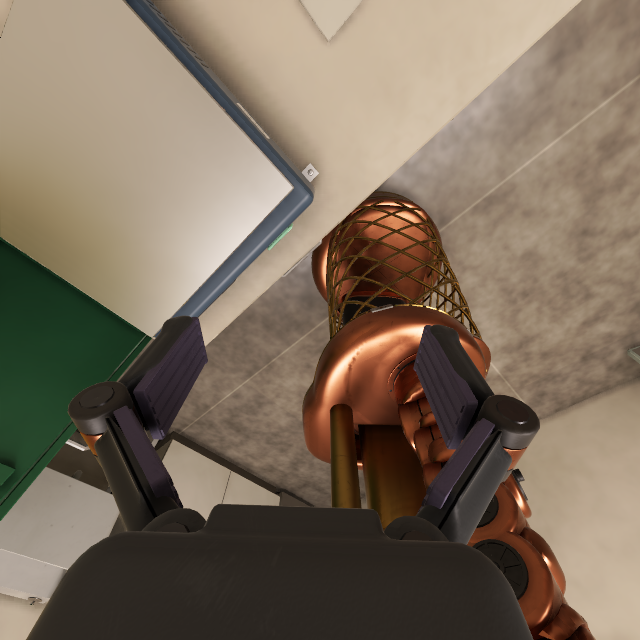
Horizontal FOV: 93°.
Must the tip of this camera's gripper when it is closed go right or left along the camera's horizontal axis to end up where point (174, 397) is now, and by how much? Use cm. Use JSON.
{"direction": "left", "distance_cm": 4.9}

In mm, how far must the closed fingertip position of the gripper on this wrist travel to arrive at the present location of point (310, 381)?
1785

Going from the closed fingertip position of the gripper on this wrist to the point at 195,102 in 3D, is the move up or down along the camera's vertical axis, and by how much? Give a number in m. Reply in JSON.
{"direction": "up", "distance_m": 0.247}

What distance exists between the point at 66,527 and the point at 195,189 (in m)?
1.88

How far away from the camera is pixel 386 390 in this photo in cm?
64.8

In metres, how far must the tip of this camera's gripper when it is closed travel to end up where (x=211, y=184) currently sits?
0.32

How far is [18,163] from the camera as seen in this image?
36.2cm

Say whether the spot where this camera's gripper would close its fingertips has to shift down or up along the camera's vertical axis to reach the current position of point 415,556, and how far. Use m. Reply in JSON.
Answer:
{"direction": "down", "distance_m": 0.027}

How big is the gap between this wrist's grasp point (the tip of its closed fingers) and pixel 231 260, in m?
0.34

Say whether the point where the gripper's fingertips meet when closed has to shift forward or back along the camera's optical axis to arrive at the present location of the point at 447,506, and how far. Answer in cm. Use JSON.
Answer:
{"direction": "back", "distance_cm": 6.5}

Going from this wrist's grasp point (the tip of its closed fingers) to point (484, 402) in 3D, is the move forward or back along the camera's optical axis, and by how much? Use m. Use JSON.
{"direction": "back", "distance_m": 0.043}

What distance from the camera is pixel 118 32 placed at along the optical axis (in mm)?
297

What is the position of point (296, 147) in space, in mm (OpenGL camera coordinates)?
(-33, 239, -416)

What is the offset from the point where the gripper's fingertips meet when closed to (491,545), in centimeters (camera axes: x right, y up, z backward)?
(18.0, -22.2, -17.3)

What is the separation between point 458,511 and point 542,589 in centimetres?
31.4

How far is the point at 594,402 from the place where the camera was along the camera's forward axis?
6.181ft

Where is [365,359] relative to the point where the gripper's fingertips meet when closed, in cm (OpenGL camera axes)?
(9.6, -7.0, -47.0)

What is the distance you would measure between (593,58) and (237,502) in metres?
2.89

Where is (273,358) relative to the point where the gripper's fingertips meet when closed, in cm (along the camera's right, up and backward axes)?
(-27.2, -21.9, -164.9)

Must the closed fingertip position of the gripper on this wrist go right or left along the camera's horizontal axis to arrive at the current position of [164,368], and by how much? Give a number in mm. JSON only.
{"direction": "left", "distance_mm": 50}
